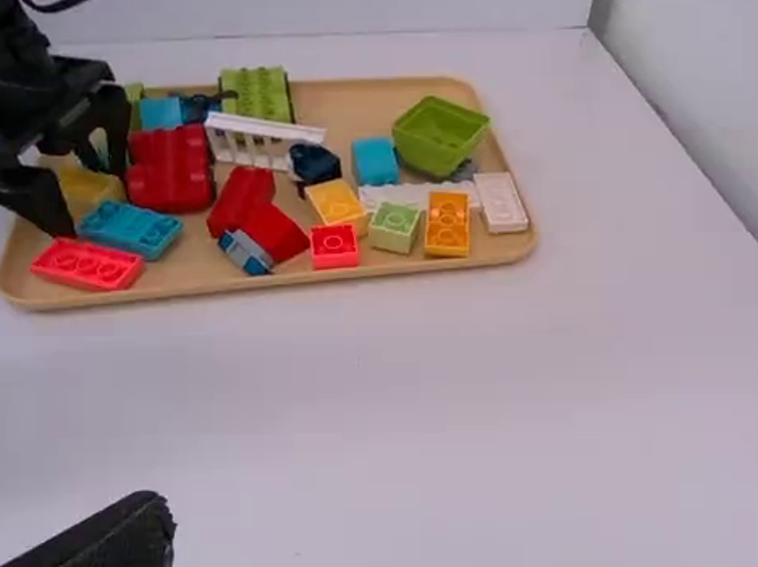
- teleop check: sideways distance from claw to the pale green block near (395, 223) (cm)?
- left: 6.1cm
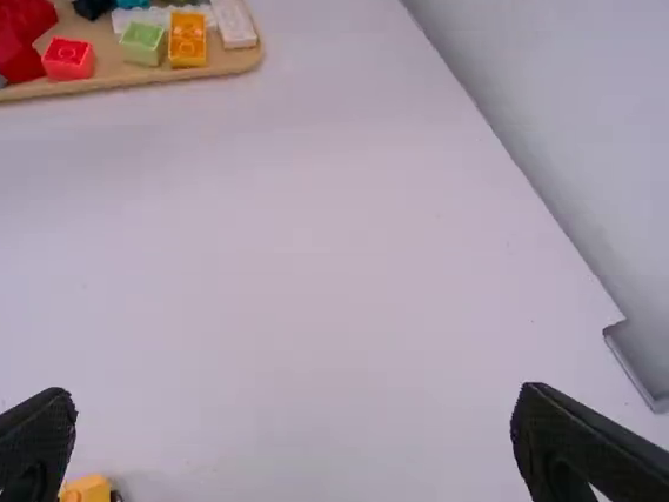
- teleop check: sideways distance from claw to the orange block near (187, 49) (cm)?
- left: 9.8cm
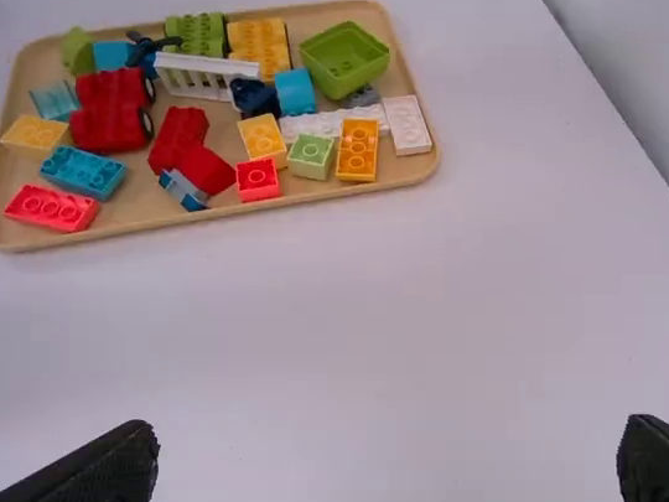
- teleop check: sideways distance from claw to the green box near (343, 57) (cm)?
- left: 4.5cm
